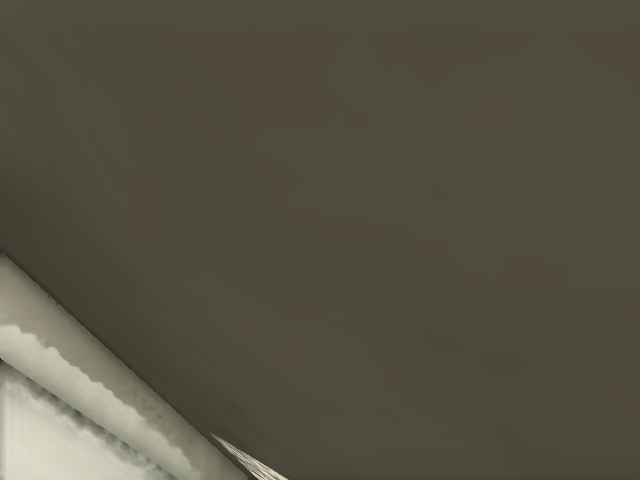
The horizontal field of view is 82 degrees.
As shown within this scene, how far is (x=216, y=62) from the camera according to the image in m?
0.106

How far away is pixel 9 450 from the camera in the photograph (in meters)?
0.098

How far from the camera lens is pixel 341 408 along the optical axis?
26.0 cm

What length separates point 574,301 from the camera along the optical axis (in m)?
0.101

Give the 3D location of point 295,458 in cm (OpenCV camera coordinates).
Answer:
(-3.3, 29.3, 49.3)

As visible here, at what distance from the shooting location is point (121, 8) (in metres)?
0.109

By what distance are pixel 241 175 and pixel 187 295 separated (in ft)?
0.493

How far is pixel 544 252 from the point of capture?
96mm

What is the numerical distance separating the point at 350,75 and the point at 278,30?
0.021 m

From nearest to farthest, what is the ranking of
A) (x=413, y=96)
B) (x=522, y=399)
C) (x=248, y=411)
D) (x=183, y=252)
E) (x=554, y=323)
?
1. (x=413, y=96)
2. (x=554, y=323)
3. (x=522, y=399)
4. (x=183, y=252)
5. (x=248, y=411)

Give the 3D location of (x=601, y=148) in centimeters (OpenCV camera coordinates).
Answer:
(5.6, -1.8, 7.3)

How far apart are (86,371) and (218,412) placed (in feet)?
0.922

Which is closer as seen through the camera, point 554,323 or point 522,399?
point 554,323

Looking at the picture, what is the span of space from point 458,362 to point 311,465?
1.332 ft

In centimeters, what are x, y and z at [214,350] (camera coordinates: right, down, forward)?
(-9.2, 9.6, 32.1)

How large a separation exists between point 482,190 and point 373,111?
3.4cm

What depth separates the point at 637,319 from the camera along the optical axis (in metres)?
0.096

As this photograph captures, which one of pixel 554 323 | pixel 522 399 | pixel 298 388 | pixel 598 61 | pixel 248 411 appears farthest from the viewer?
pixel 248 411

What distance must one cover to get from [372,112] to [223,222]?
0.312ft

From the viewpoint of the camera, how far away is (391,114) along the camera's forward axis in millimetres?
90

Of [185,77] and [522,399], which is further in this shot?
[522,399]

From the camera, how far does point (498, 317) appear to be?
120 millimetres

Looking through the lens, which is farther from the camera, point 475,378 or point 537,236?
point 475,378
